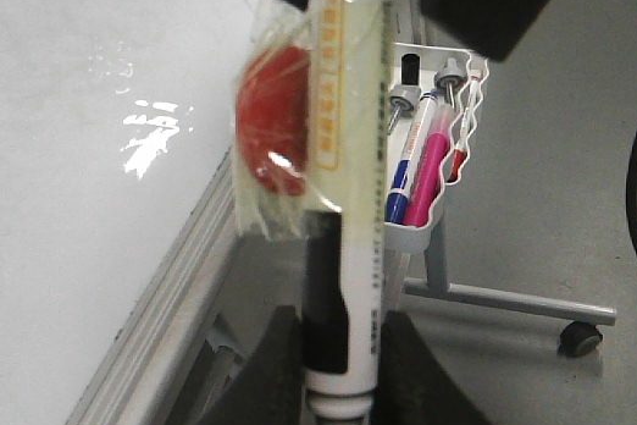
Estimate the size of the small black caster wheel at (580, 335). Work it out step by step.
Physical size ≈ 6.0 cm
Edges: (580, 321), (580, 357)
Size in the image = 357 − 321 = 36 px
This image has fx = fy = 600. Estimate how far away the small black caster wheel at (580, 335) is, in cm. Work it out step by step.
Distance = focal length × physical size ÷ size in the image = 600 × 6.0 ÷ 36 = 100.0 cm
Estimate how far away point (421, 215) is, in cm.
40.2
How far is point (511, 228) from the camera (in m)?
1.25
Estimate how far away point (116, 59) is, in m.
0.21
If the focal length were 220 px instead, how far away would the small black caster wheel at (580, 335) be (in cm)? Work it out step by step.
Distance = focal length × physical size ÷ size in the image = 220 × 6.0 ÷ 36 = 36.7 cm
